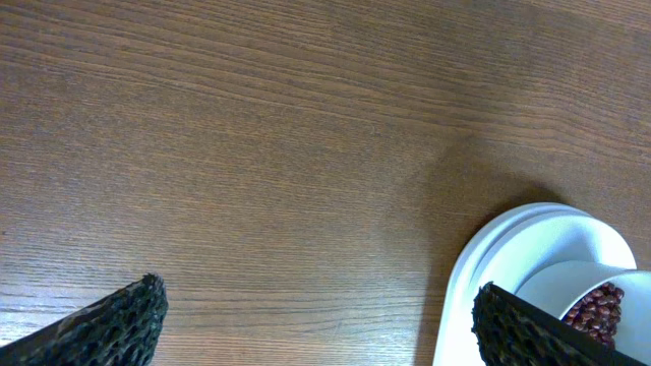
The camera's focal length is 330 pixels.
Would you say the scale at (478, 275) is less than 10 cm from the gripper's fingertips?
No.
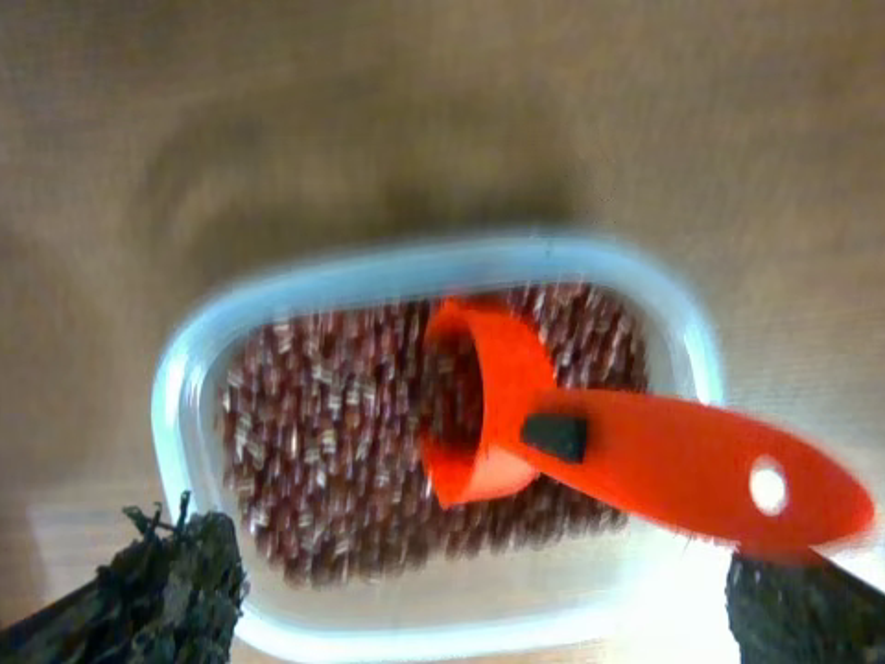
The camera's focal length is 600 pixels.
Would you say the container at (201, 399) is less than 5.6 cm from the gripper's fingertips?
No.
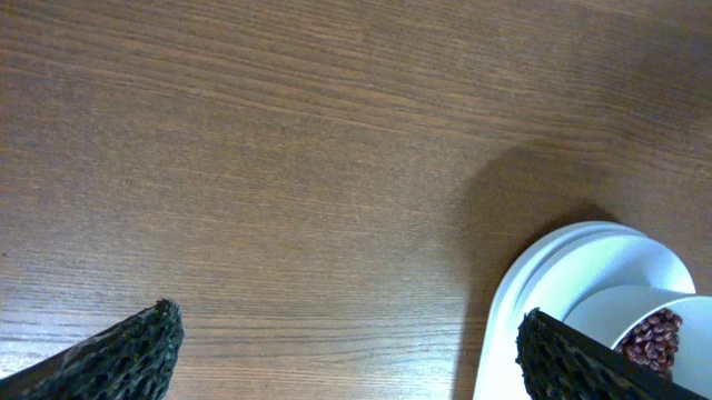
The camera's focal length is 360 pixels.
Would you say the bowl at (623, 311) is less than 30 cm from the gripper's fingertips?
Yes.
